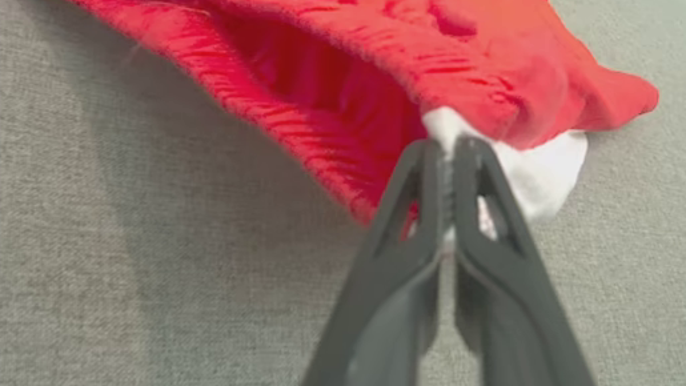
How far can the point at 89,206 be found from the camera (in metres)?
0.19

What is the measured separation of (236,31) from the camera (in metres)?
0.19

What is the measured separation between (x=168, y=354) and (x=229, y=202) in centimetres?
4.8

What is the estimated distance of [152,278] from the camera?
0.19 m

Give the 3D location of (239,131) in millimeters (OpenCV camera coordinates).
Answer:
(-34, -21, 221)

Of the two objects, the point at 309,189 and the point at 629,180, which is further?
the point at 629,180

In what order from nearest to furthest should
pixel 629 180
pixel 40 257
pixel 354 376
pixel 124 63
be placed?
1. pixel 354 376
2. pixel 40 257
3. pixel 124 63
4. pixel 629 180

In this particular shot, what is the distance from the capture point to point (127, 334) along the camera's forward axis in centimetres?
17.8

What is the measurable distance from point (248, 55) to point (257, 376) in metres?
0.09

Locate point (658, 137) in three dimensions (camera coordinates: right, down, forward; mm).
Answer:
(195, -33, 379)

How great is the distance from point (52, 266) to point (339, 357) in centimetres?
12.8

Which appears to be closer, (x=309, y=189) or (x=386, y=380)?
(x=386, y=380)

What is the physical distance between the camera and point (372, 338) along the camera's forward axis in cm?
7.1

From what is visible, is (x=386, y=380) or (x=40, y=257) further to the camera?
(x=40, y=257)

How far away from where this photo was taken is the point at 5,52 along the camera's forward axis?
19.4 cm

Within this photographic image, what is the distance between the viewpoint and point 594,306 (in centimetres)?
27.2

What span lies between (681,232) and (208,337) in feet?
0.87

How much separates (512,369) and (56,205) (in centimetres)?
14.7

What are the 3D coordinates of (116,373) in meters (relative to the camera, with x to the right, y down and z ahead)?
(-0.055, 0.044, 0.174)

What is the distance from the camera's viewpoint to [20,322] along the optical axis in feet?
0.55

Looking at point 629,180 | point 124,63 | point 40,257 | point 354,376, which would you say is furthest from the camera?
point 629,180

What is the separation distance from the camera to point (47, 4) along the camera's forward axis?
0.682 feet
